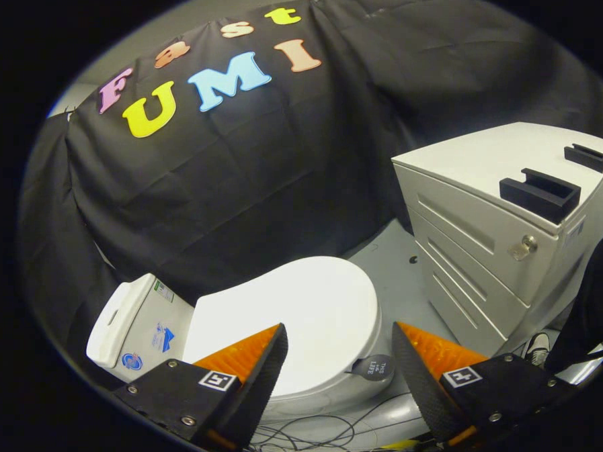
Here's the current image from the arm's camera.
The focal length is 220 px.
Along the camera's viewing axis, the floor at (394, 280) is 0.96 metres out.
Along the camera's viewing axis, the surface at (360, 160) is 1.10 metres out.
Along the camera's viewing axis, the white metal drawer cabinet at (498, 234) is 0.17 metres out.
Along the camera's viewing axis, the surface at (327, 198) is 1.15 metres out.
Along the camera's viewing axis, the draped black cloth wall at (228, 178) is 1.00 metres out.
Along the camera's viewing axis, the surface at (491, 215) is 0.17 metres out.
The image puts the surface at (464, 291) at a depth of 0.32 metres.
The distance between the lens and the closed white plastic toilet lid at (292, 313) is 0.40 metres.
